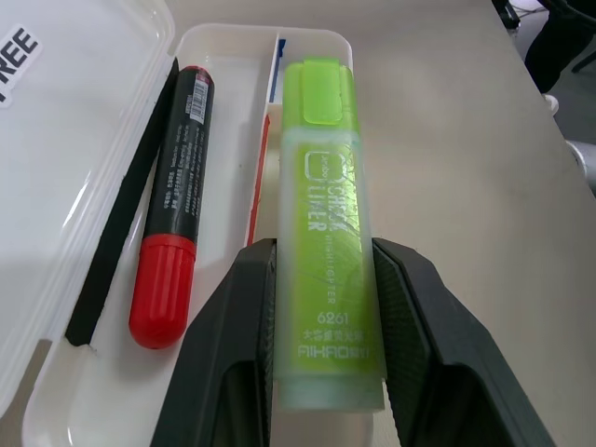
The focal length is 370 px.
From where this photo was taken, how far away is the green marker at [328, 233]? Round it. 0.09 metres
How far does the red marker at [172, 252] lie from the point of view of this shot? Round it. 0.12 metres
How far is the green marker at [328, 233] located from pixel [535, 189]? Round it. 0.12 metres
